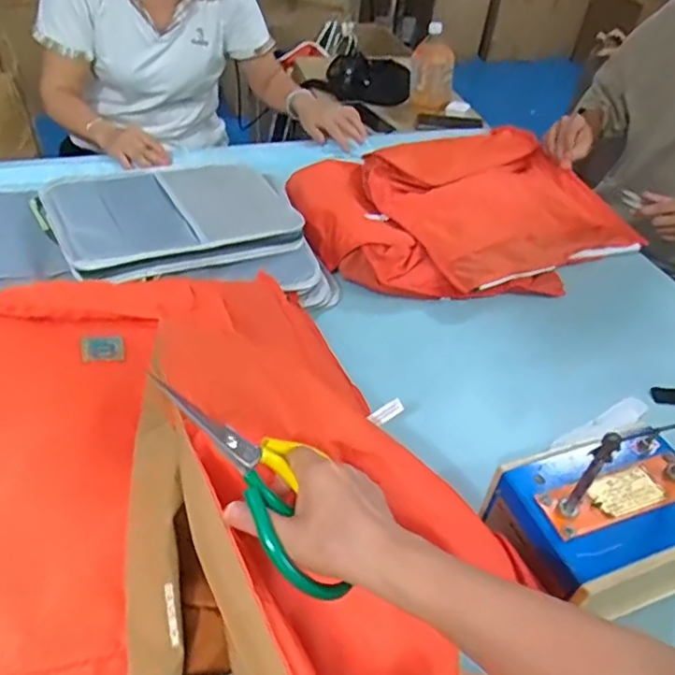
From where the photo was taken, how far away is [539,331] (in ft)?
3.030

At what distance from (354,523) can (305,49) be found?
5.236ft

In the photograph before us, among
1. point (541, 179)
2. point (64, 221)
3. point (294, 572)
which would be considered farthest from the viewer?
point (541, 179)

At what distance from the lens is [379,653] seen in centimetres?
44.4

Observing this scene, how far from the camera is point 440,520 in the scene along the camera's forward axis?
1.601 ft

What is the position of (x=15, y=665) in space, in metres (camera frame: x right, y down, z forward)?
(-0.207, 0.210, 0.385)

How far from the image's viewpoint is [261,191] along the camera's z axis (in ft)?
2.815

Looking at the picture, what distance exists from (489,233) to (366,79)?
0.746 meters

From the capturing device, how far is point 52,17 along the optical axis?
110.2 centimetres

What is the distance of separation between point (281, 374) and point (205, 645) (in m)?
0.212

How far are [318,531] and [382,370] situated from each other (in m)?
0.493

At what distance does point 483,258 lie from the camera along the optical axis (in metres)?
0.884

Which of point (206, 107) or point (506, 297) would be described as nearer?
point (506, 297)

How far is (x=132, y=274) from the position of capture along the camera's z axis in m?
0.722

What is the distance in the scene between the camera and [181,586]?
43.1cm

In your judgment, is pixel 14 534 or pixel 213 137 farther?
pixel 213 137

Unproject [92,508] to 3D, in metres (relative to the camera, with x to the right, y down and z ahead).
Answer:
(-0.180, 0.125, 0.440)

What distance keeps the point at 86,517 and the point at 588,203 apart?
3.127ft

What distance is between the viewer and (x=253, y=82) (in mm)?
1324

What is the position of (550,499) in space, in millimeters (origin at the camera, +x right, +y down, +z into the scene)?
(182, 139, 513)

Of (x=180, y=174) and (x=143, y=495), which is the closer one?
(x=143, y=495)

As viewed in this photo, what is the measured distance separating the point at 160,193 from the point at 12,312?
346mm

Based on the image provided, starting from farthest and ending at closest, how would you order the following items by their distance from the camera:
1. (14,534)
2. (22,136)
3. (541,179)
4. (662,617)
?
(22,136), (541,179), (662,617), (14,534)
